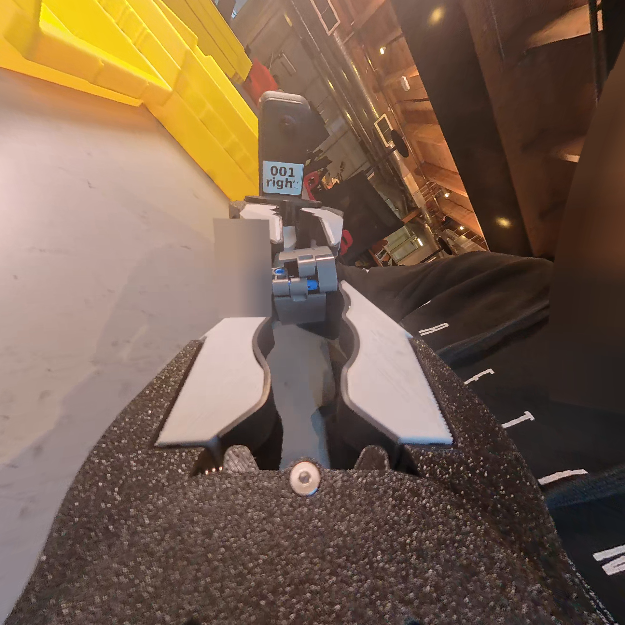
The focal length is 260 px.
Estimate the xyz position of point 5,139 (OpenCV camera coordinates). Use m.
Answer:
(-0.202, -0.114, 0.173)

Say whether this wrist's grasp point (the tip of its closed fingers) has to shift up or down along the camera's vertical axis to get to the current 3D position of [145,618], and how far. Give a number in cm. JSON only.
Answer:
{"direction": "down", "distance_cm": 5.7}

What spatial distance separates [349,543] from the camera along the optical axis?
0.144ft

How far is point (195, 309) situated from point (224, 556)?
208mm

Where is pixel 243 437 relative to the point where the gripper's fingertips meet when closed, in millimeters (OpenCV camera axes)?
(-18, 46, -86)

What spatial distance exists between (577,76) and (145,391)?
4.408 m

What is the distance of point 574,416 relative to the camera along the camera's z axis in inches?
7.49

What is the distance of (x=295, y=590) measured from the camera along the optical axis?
1.54 inches

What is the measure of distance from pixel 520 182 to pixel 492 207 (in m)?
0.584

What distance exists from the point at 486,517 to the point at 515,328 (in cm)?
26.3

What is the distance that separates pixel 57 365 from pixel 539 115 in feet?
15.566

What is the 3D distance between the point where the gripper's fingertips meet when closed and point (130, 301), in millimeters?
127

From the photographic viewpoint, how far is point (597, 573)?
5.72 inches

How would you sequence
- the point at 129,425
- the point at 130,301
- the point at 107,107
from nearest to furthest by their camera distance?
the point at 129,425, the point at 130,301, the point at 107,107

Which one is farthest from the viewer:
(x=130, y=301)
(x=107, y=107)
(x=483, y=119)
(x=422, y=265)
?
(x=483, y=119)

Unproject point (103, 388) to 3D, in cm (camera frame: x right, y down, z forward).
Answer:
(-10.9, 4.0, 13.7)

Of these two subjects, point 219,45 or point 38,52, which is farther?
point 219,45

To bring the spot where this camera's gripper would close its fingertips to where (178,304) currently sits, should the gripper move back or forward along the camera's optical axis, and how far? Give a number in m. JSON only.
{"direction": "forward", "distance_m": 0.061}

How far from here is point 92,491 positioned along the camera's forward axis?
0.175 ft

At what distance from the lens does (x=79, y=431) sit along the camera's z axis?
11.9 cm

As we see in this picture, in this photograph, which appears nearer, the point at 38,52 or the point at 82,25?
the point at 38,52

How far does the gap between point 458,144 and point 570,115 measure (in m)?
1.148

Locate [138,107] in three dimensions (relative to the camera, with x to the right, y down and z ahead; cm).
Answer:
(-24.1, -28.3, 36.3)

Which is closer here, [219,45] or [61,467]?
[61,467]

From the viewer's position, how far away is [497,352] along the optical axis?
9.80 inches

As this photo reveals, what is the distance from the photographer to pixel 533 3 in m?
2.462

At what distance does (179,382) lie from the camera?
0.077 meters
